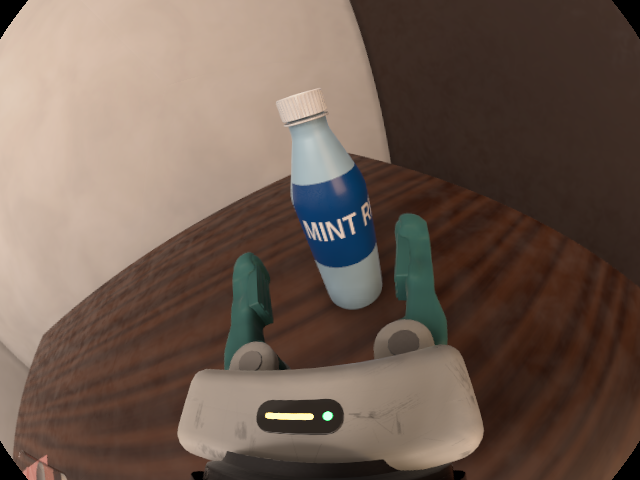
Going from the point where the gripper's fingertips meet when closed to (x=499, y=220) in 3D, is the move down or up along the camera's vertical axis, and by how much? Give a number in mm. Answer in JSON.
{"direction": "up", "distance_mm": 36}

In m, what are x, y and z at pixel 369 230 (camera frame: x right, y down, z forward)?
(0.044, -0.008, 0.197)

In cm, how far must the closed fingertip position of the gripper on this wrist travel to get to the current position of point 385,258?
19.6

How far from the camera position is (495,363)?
0.144m

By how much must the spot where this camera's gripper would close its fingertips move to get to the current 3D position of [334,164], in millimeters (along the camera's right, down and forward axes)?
(6, -60, 38)

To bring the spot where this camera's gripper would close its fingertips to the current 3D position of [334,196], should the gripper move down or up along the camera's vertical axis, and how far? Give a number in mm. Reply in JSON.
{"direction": "up", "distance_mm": 37}

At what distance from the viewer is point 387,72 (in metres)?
0.666

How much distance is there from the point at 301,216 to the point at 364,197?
2.12 inches

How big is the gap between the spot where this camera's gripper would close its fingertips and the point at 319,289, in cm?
17.7

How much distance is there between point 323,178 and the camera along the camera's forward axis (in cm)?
16.2

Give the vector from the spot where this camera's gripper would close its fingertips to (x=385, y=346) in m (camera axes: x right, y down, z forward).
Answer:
(0.015, 0.026, -0.063)

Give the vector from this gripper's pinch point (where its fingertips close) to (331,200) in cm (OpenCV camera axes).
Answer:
(0.4, -3.4, 4.3)

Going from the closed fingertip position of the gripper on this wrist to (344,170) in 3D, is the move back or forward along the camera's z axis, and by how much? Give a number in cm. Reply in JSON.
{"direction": "forward", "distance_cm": 4.2}

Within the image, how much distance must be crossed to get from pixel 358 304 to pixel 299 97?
206 millimetres

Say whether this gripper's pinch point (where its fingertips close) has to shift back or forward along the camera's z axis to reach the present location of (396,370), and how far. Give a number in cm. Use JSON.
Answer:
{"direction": "back", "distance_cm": 8.3}

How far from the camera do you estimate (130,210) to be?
0.581m

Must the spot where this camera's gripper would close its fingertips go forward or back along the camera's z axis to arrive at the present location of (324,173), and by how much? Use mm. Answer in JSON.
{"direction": "forward", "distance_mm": 38}

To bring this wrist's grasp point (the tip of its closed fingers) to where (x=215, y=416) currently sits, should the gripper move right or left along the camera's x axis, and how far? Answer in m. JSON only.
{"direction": "left", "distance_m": 0.029}

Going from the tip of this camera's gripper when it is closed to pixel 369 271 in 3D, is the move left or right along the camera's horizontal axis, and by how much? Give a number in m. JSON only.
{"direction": "right", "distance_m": 0.044}

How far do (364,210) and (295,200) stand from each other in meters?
0.057
